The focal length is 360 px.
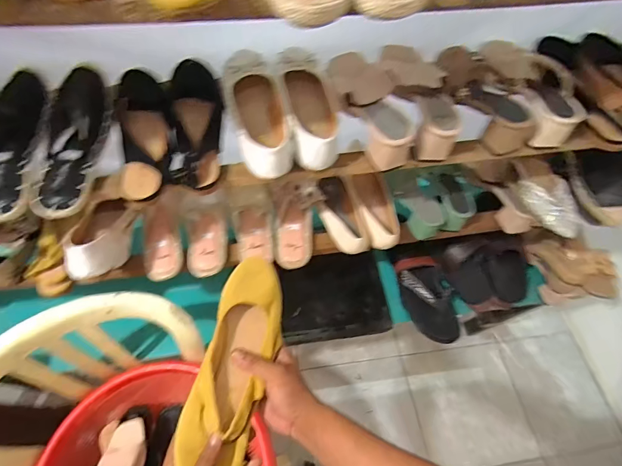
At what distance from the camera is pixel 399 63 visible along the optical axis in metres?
0.616

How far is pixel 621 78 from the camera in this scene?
0.642m

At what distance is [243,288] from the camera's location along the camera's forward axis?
1.598 feet

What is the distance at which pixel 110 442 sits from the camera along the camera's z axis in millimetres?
738

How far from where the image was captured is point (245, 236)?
704mm

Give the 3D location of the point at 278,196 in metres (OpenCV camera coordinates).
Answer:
(-0.068, -0.075, 0.742)

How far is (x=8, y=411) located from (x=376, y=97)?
1228 millimetres

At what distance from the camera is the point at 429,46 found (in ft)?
2.595

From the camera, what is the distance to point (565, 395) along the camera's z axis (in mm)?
1410

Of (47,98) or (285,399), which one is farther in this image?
(47,98)

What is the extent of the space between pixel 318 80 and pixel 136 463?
78.8 centimetres

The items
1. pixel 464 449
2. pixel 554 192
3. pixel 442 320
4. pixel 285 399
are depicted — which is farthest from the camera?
pixel 464 449

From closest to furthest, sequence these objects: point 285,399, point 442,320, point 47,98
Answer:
point 285,399, point 47,98, point 442,320

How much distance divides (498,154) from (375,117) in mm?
203

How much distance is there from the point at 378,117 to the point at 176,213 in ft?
1.333

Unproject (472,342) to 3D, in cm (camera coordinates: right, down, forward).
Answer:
(63.5, 43.5, 148.3)

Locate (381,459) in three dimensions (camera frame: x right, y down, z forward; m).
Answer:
(0.077, 0.249, 0.404)

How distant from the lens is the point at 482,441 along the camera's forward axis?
1.298 metres

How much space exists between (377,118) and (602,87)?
40.0 centimetres

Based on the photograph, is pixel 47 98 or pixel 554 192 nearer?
pixel 47 98

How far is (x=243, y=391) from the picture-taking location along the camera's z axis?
462 millimetres

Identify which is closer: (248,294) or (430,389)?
(248,294)

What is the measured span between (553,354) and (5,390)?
198.0 cm
